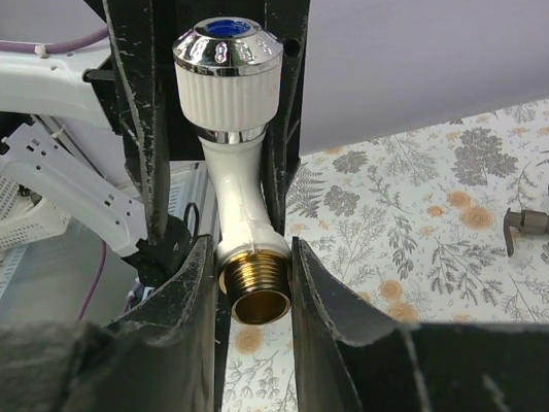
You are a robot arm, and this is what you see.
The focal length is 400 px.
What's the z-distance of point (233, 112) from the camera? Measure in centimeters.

13.3 cm

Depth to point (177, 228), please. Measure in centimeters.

55.5 cm

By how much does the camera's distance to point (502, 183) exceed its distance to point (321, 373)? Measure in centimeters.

51.8 cm

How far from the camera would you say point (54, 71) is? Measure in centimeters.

31.5 cm

